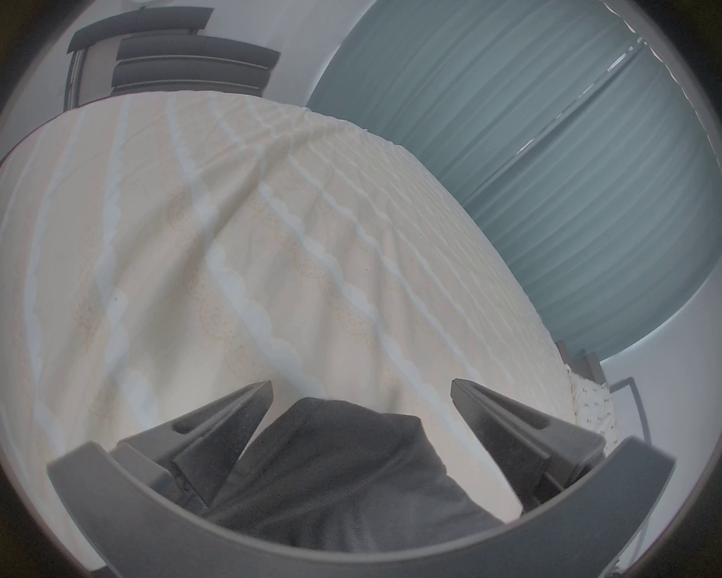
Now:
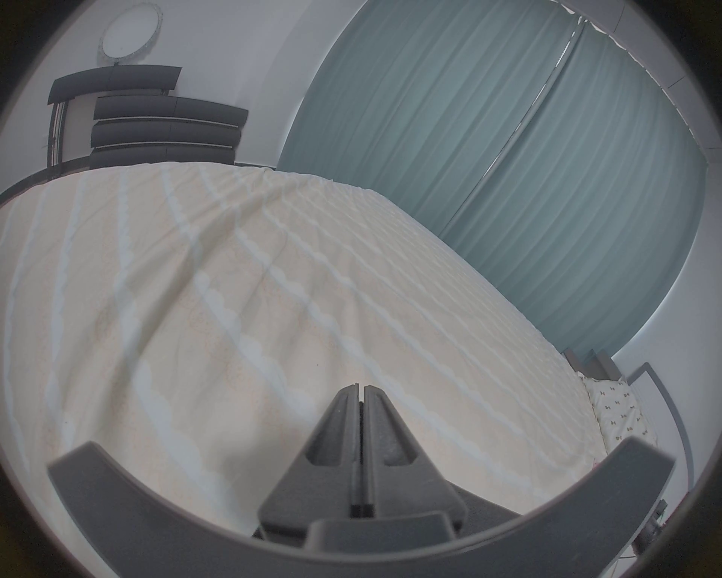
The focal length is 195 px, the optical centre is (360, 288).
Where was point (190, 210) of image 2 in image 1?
[246, 133]
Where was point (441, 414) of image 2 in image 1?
[454, 338]
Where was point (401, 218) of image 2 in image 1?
[427, 179]
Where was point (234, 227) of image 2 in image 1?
[288, 153]
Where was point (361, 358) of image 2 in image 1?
[397, 276]
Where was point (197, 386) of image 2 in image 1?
[270, 267]
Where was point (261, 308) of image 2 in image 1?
[320, 219]
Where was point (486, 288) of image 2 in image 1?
[497, 261]
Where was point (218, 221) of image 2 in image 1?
[276, 145]
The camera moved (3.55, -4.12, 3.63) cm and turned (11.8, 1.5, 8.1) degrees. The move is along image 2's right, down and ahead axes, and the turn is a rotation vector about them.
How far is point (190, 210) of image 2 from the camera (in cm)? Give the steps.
Same point in image 1: (246, 133)
Lens distortion: too large to triangulate
Estimated depth ≈ 19.4 cm
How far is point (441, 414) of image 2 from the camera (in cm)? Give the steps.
Same point in image 1: (454, 338)
Lens distortion: too large to triangulate
Estimated depth ≈ 17.1 cm
